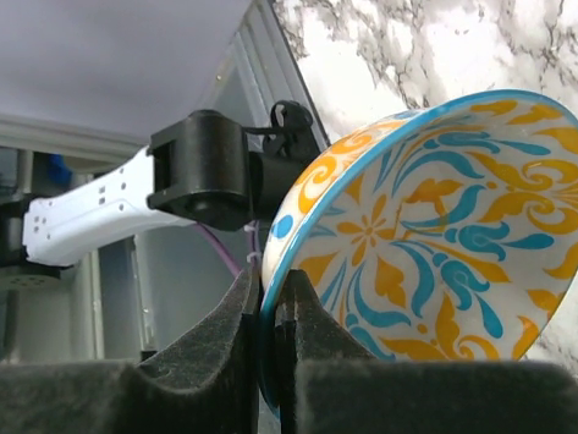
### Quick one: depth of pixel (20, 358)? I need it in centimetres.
Pixel (20, 358) sits about 187.3 cm away.

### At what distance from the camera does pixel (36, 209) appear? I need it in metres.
I'd estimate 0.472 m.

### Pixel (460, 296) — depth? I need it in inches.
7.5 in, roughly.

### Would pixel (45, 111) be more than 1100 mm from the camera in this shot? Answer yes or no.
no

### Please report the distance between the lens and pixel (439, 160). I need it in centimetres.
Approximately 16.8 cm.

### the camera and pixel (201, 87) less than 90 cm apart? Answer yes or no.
yes

